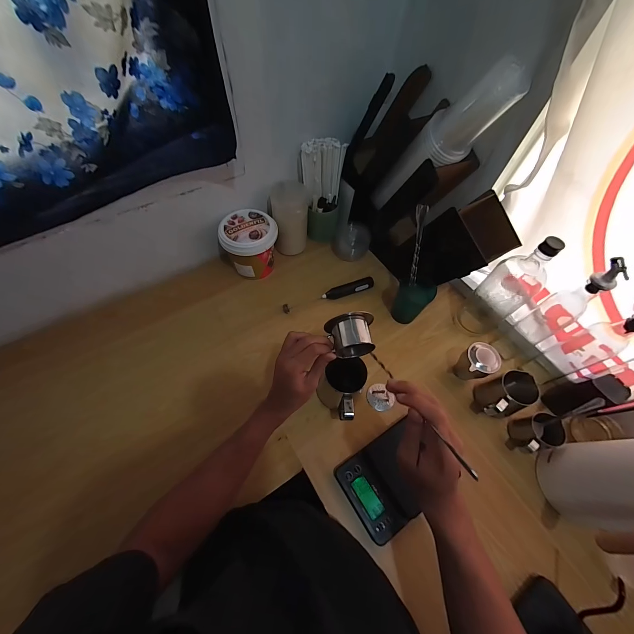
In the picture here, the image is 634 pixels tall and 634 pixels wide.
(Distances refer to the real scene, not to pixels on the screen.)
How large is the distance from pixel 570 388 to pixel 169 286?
0.894 m

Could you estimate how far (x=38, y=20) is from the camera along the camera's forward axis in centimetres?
32.5

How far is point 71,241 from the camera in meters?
0.534

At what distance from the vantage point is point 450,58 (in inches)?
19.93

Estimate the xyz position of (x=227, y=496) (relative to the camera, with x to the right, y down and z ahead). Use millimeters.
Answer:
(-124, 249, 387)

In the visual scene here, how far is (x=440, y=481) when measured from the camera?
291 millimetres

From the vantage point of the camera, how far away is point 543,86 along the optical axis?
41.2 centimetres

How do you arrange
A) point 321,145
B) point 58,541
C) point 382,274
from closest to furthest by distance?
1. point 58,541
2. point 321,145
3. point 382,274

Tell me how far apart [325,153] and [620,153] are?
49.4 cm

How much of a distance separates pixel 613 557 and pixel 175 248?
1.003 metres

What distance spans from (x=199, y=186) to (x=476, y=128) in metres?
0.524

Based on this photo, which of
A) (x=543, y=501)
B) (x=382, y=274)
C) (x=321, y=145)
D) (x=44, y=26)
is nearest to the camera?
(x=44, y=26)

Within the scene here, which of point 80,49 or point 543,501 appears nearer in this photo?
point 80,49

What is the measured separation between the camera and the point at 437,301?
71.7 centimetres

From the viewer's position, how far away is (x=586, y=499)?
0.450 m

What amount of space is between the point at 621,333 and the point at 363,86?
67.2cm

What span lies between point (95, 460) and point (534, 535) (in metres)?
0.788

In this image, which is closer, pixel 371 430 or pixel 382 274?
pixel 371 430

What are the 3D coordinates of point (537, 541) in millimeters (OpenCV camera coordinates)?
(372, 378, 470)

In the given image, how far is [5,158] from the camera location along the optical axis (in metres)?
0.382

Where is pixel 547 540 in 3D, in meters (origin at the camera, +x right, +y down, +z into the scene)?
(0.390, 0.379, 0.471)

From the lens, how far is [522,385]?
0.531m
